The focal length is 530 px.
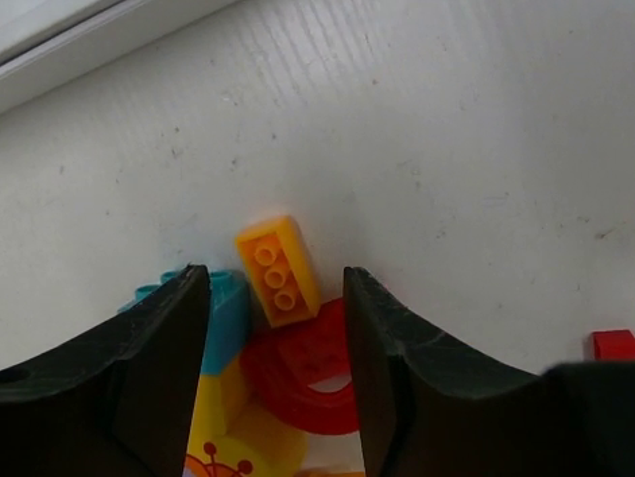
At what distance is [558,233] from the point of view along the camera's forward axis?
150 millimetres

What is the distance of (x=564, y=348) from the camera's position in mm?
163

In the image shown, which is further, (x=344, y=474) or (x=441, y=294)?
(x=344, y=474)

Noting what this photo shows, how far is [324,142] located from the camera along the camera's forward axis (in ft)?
0.502

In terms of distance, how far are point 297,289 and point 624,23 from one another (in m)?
0.110

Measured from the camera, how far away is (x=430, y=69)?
0.140 metres

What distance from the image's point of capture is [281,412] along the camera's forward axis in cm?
16.6

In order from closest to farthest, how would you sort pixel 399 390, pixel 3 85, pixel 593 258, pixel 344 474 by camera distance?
pixel 399 390
pixel 3 85
pixel 593 258
pixel 344 474

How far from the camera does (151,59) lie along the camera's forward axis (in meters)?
0.154

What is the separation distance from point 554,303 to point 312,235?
74 mm

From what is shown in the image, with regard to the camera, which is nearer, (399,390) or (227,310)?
(399,390)

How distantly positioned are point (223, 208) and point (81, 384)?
10.3 centimetres

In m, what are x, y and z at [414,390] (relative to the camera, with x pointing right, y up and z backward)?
(0.012, -0.019, -0.067)

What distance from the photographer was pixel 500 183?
0.148 meters

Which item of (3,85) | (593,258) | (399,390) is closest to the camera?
(399,390)

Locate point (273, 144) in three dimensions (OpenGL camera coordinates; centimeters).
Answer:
(-1.3, 2.8, -15.6)

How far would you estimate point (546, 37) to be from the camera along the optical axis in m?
0.132

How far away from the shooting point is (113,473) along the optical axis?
0.075 meters

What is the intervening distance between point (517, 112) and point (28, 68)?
0.123m

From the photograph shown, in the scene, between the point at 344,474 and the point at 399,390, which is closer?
the point at 399,390

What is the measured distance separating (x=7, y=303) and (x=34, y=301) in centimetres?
1.3

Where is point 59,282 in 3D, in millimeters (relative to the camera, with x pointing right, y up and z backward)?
(-96, -16, -192)

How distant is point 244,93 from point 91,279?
0.091 metres
